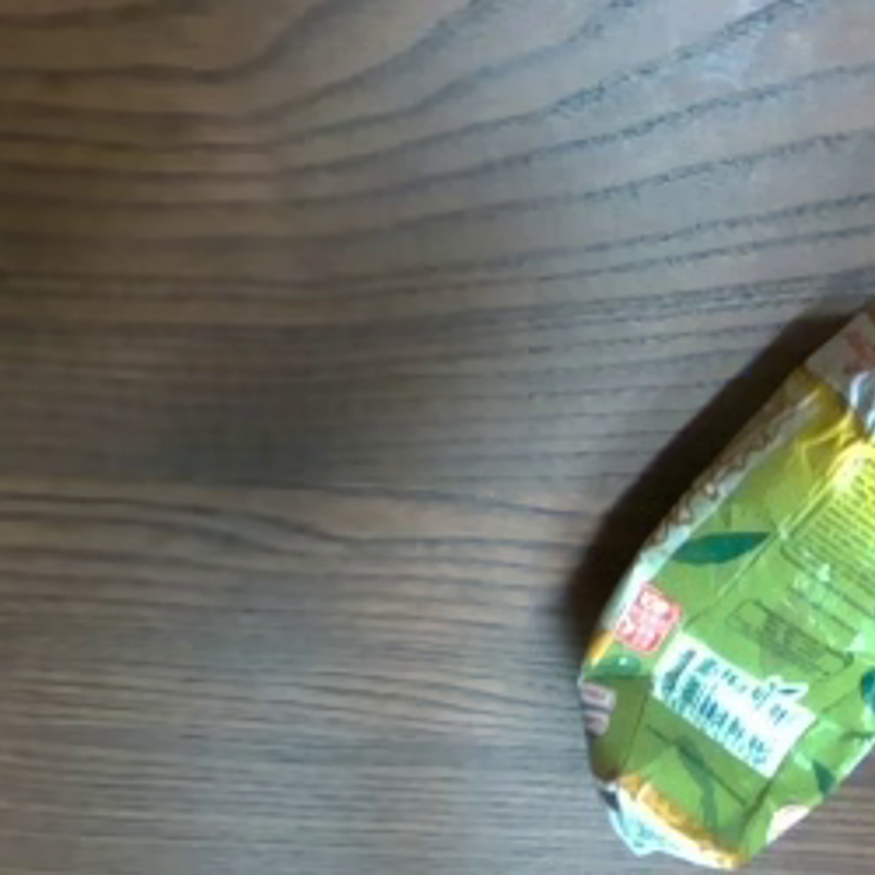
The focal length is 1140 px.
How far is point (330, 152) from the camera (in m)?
0.261
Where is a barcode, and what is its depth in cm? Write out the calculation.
Position in the image: (747, 712)
Opposite edges: (672, 654), (795, 741)
Span in the image = √((795 − 672)² + (741 − 654)²) = 151 px
Actual span ≈ 3.5 cm
Distance = focal length × actual span / span in the image = 1140 × 3.5 / 151 = 26.4 cm
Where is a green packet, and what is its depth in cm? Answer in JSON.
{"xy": [817, 565], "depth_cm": 24.4}
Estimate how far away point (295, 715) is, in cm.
30.9
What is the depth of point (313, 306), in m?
0.272
